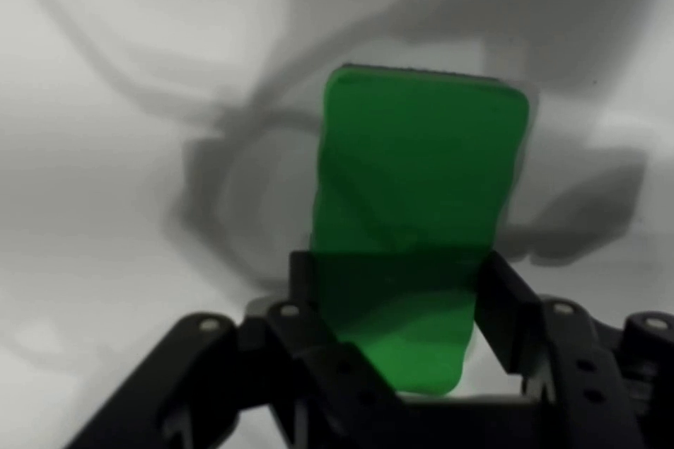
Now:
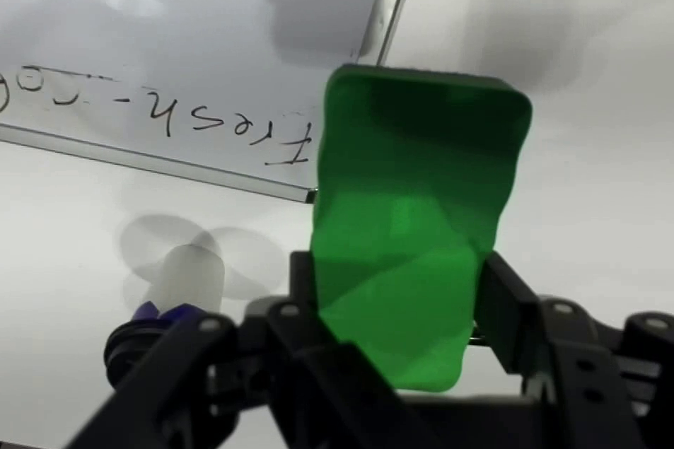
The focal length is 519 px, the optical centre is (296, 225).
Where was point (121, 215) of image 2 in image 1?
out of view
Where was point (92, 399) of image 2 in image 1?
out of view
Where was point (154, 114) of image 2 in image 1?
out of view
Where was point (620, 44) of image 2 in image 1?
out of view
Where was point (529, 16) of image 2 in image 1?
out of view
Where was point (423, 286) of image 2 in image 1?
moved
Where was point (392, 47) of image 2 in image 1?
out of view
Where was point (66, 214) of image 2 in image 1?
out of view
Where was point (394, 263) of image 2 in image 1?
moved
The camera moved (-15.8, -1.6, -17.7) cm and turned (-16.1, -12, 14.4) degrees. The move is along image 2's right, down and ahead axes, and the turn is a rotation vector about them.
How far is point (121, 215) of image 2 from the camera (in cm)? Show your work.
Match in image 1: out of view, so can't triangulate
Depth by eye ≈ 39.5 cm
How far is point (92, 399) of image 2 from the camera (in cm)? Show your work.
Match in image 1: out of view, so can't triangulate
Depth by eye ≈ 57.8 cm
